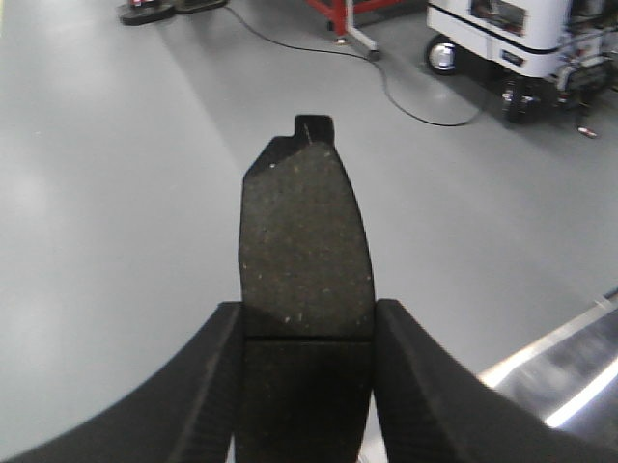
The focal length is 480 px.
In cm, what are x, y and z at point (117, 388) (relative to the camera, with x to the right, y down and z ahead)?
(-48.7, 43.8, 122.7)

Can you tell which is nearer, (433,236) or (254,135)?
(433,236)

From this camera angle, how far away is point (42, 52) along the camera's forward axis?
9.628 feet

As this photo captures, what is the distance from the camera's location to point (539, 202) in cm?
157.6

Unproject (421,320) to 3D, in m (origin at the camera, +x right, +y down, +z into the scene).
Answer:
(0.304, 0.280, 1.287)

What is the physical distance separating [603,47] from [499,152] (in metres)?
0.564

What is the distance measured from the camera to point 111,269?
1534 mm

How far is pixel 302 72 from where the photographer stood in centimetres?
242.5

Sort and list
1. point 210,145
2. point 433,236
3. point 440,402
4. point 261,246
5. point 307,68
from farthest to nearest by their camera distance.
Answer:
point 307,68 → point 210,145 → point 433,236 → point 261,246 → point 440,402

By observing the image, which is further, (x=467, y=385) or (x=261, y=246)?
(x=261, y=246)

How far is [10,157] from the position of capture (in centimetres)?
208.5

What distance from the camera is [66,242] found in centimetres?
164.7

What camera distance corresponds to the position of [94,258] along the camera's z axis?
157.8 centimetres

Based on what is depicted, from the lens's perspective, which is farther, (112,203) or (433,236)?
(112,203)

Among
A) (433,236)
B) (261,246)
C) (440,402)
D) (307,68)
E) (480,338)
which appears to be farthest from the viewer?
(307,68)

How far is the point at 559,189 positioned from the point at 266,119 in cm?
120.0

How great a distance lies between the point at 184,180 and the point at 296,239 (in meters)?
1.791

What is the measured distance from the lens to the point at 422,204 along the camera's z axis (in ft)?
5.333

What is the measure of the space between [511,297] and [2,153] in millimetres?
2118

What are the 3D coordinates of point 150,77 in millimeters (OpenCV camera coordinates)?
(-837, -741, 2538)

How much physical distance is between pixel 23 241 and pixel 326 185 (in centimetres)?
184.1

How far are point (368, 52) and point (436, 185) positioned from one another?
3.598ft

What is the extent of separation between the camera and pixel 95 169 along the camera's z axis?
195.7 centimetres
